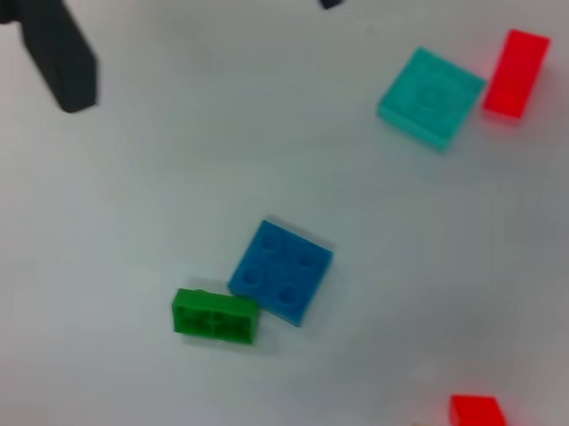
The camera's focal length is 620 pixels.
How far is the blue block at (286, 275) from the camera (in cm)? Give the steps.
Actual span ≈ 3.1 cm
Opposite edges: (244, 254), (316, 290)
Span in the image = √((316 − 244)² + (290 − 254)²) = 80 px
Distance from the camera = focal length × actual span / span in the image = 620 × 3.1 / 80 = 24.0 cm
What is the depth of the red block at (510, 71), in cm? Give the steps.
Actual span ≈ 1.5 cm
Opposite edges: (497, 66), (534, 80)
Span in the image = √((534 − 497)² + (80 − 66)²) = 40 px
Distance from the camera = focal length × actual span / span in the image = 620 × 1.5 / 40 = 23.2 cm
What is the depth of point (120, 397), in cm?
23.7
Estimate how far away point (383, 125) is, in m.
0.26
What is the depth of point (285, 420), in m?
0.23
